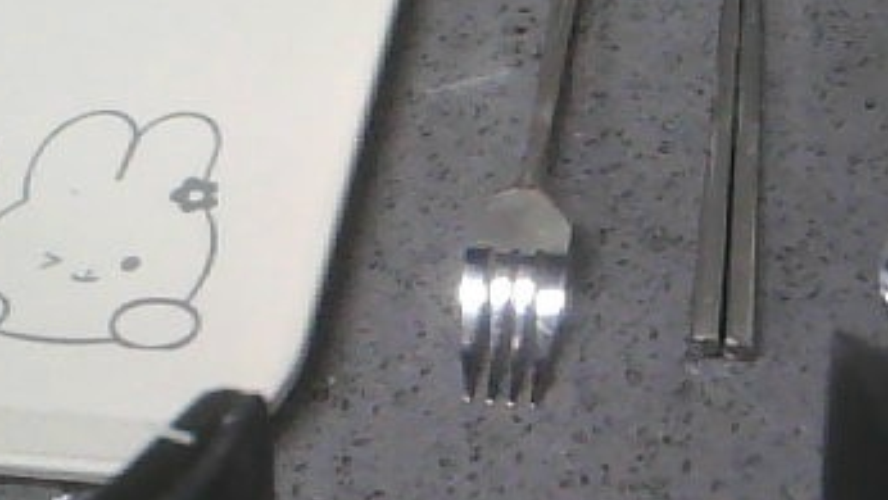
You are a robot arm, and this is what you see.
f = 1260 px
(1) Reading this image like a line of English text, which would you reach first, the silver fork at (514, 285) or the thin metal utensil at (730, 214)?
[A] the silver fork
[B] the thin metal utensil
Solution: [A] the silver fork
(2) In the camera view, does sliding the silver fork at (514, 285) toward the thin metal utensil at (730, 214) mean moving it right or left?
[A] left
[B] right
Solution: [B] right
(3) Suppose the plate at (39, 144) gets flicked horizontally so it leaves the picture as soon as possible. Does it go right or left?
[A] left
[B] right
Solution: [A] left
